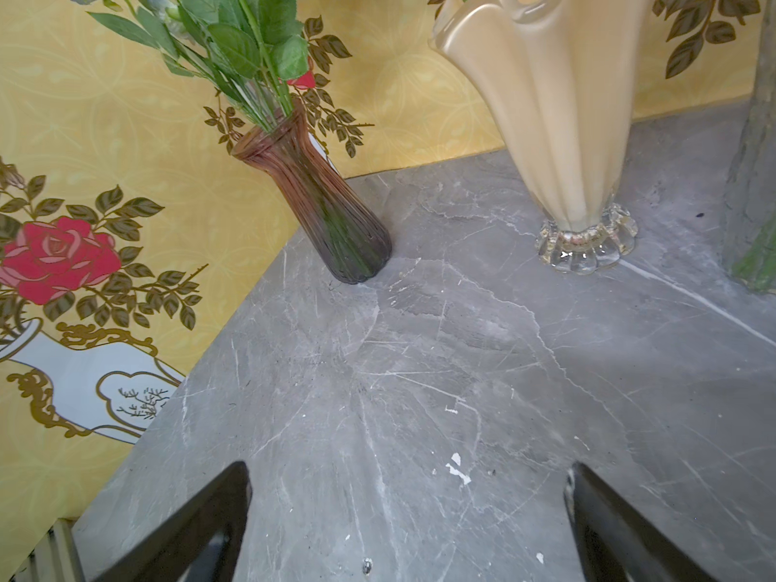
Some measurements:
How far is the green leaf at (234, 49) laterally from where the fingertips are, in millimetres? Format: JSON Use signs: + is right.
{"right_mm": -154}

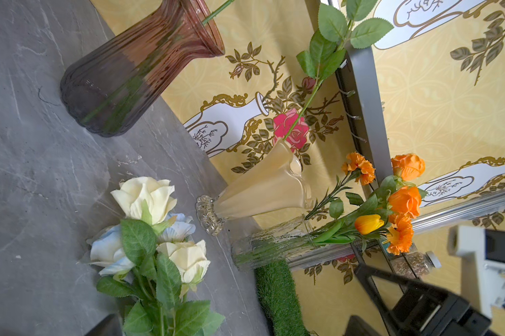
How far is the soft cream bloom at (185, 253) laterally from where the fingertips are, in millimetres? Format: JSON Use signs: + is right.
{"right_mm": -57}

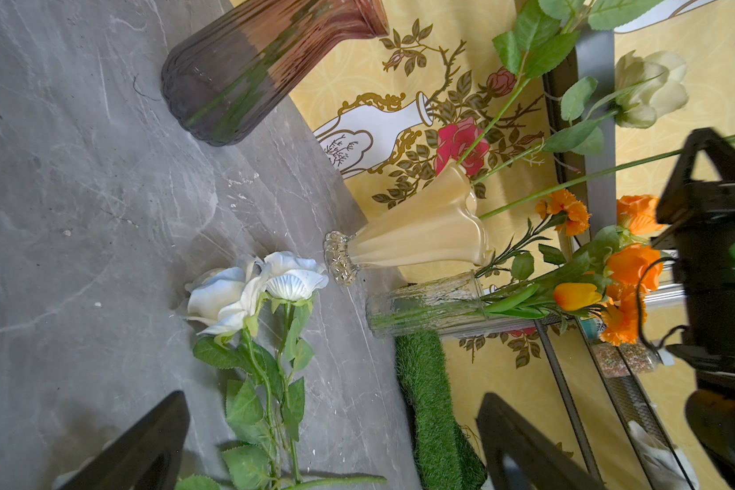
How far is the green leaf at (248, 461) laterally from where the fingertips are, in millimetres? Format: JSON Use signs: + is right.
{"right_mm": -68}

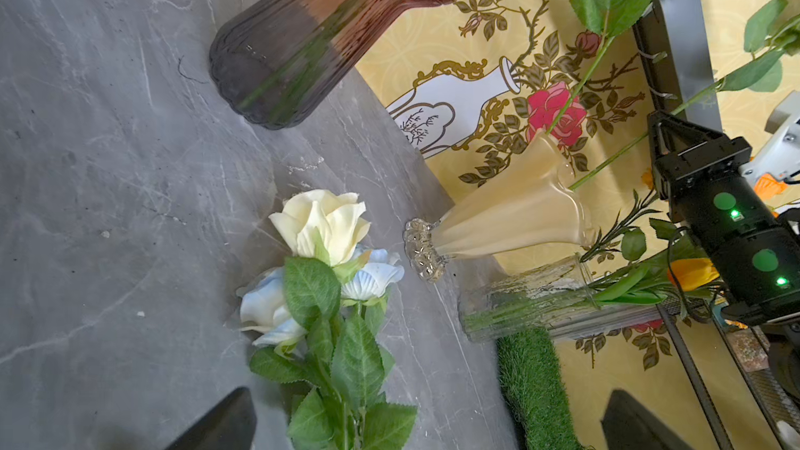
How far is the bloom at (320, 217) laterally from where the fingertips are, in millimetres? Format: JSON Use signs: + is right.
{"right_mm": -80}

